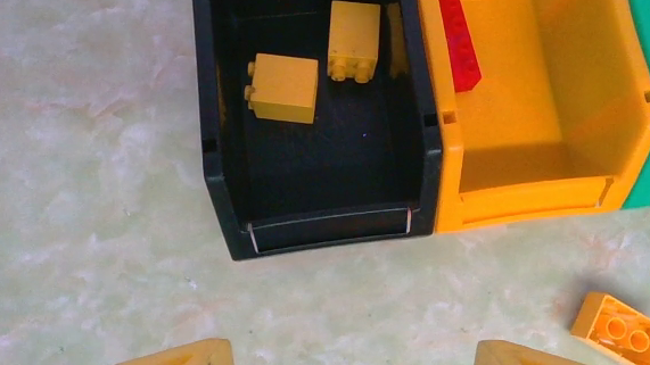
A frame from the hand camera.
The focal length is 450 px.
Right or left — which way should the gripper go to back away from the orange bin at (554,132)?
left
which direction does the black bin at (352,176) need to be dragged to reach the orange bin at (554,132), right or left?
right
